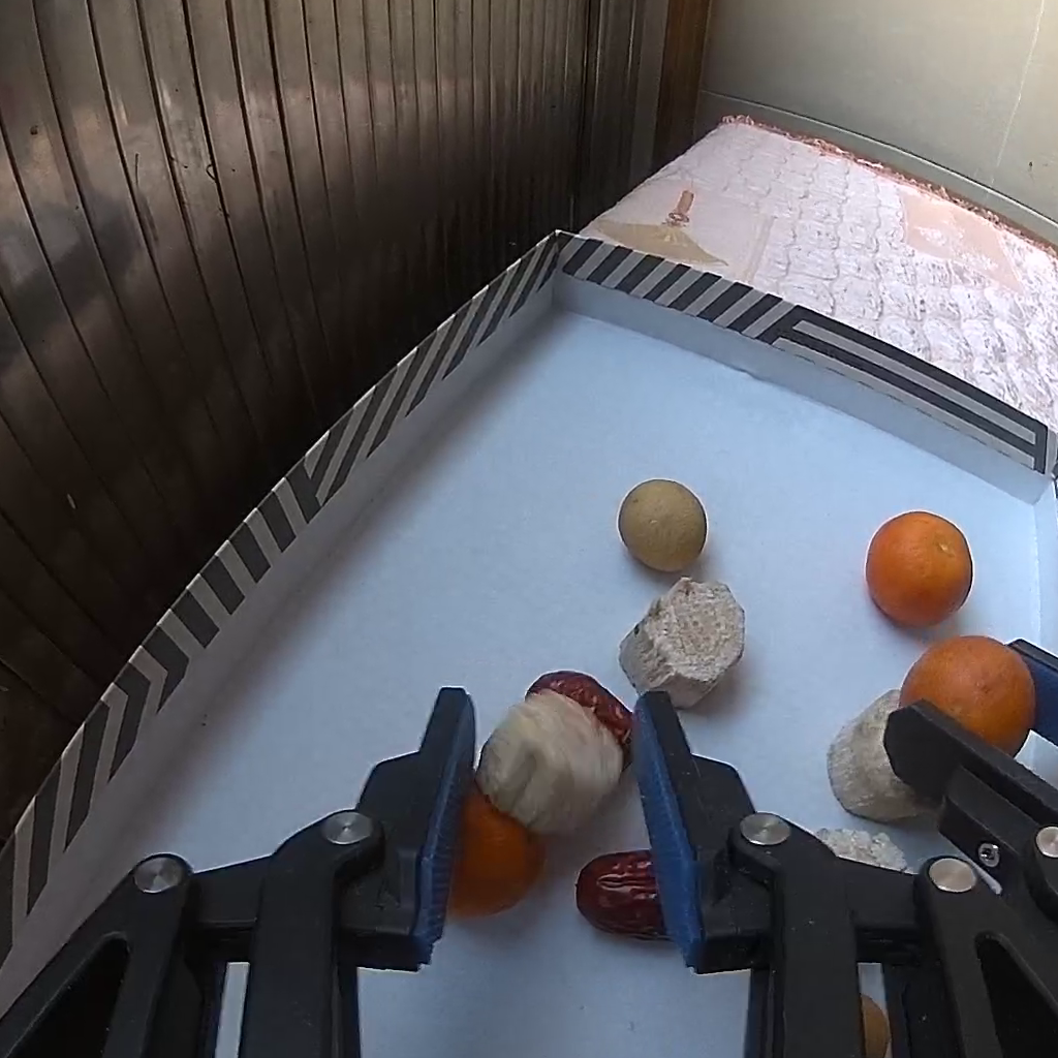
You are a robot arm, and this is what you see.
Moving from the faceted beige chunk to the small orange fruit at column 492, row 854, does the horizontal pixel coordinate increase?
no

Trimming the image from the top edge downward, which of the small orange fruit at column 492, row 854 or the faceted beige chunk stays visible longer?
the small orange fruit

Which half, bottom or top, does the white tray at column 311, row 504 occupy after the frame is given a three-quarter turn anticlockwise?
top

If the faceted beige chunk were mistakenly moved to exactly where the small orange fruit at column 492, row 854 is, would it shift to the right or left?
left

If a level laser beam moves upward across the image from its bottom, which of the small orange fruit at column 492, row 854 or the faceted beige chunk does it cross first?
the small orange fruit

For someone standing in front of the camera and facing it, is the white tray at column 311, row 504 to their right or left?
right

